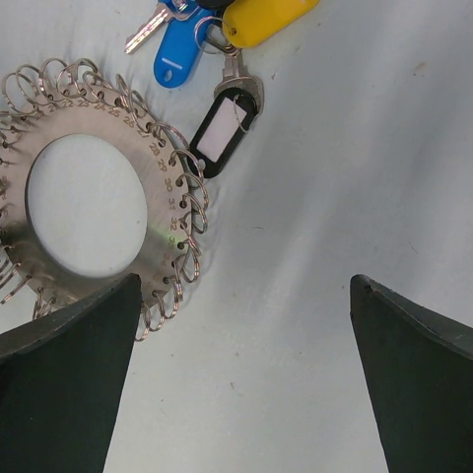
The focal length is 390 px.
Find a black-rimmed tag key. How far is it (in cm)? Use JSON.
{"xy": [238, 96], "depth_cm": 18.3}
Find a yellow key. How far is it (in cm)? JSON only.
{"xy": [249, 20], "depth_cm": 17.3}
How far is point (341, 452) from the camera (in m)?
0.208
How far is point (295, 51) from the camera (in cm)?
17.8
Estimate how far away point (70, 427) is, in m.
0.092
